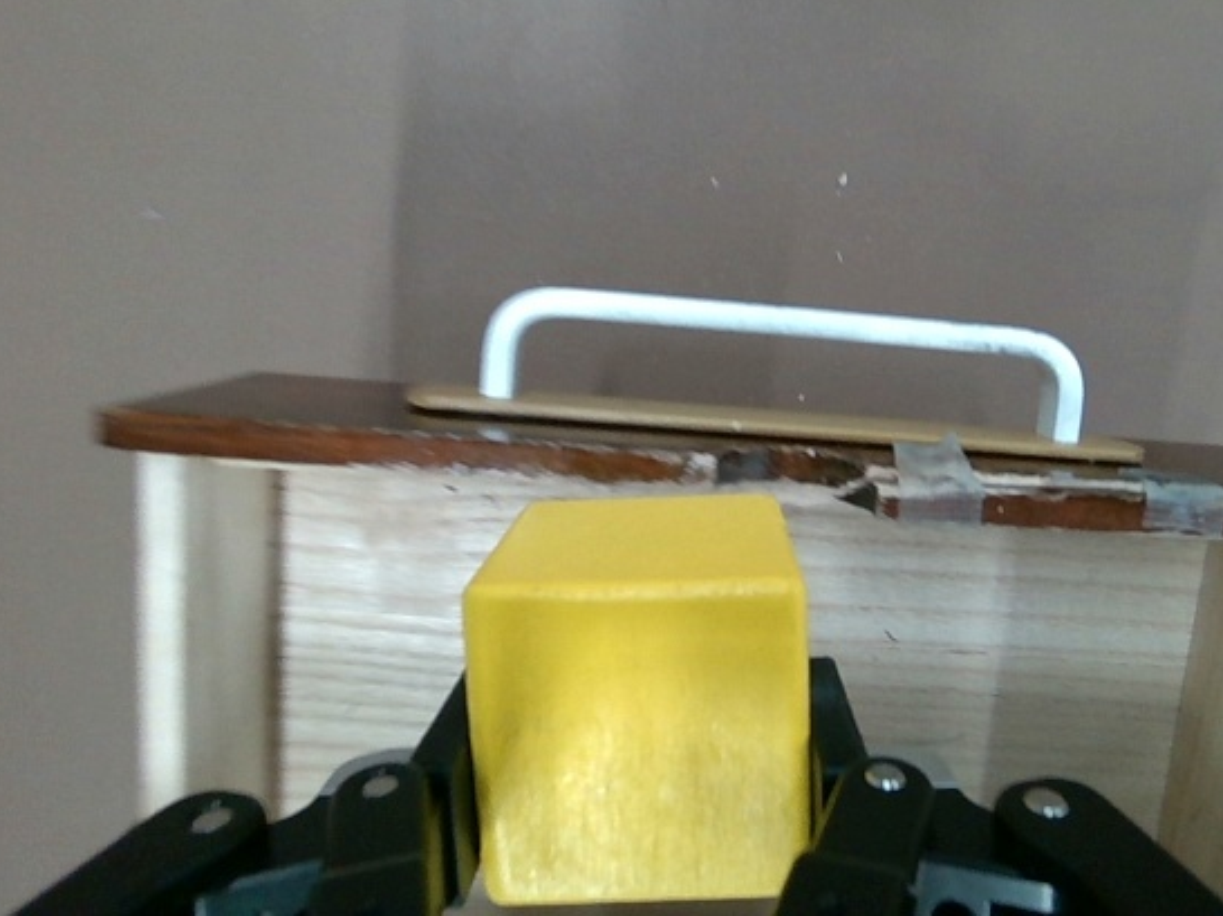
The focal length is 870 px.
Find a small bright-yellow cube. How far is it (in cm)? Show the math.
Location: (639, 726)
Edges: (468, 704), (808, 694)
Apparent span = sqrt((808 - 468)^2 + (704 - 694)^2) = 340 px
Physical span: about 4.8 cm
Distance = focal length * physical span / apparent span = 870 * 4.8 / 340 = 12.3 cm
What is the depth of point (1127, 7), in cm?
36.5
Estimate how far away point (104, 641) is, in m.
0.391
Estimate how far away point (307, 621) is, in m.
0.269
